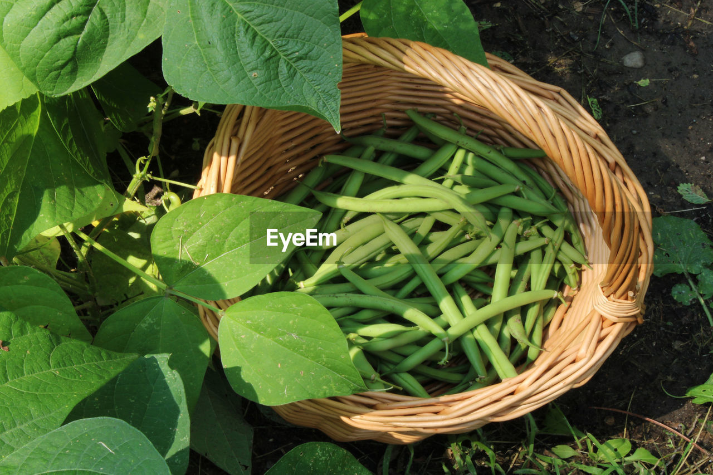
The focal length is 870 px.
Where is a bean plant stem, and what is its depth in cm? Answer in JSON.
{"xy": [144, 274], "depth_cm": 59.3}
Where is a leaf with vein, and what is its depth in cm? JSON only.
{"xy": [285, 350], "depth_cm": 55.3}
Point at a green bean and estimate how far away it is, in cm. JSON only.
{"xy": [473, 323], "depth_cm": 64.9}
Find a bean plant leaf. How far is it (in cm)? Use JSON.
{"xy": [224, 243], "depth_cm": 57.9}
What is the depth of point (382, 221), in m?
0.680
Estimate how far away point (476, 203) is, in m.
0.676
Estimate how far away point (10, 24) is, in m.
0.521
